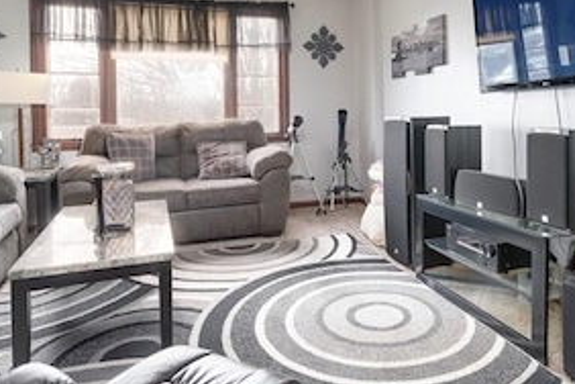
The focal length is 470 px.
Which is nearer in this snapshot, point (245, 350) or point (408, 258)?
point (245, 350)

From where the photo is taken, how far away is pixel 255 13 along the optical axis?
4830 millimetres

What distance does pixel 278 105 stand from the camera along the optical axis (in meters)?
5.12

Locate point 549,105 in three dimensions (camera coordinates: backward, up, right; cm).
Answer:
(-262, 52, 159)

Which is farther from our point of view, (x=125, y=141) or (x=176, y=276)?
(x=125, y=141)

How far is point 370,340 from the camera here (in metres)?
2.35

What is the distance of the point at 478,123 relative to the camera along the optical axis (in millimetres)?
3298

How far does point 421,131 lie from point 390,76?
1.60 metres

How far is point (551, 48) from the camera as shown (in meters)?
2.39

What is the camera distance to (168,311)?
88.2 inches

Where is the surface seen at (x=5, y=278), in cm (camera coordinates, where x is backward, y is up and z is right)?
(-341, -51, -176)

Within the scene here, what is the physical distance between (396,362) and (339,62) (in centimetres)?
372

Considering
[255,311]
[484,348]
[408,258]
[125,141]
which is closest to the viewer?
[484,348]

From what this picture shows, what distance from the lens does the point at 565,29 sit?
2.28 m

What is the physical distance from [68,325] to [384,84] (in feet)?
11.1

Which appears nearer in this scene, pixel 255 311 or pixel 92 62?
pixel 255 311

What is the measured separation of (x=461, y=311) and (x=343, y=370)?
32.5 inches

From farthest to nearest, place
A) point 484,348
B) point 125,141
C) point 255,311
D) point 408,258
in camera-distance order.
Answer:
point 125,141 > point 408,258 > point 255,311 > point 484,348

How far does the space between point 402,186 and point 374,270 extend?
0.59 m

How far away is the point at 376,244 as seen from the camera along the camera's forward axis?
381 centimetres

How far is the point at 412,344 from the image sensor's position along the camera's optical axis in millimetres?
2279

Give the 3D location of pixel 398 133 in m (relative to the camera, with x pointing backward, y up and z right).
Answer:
(-3.18, 0.42, 0.80)

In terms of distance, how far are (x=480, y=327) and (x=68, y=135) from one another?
3.97 m
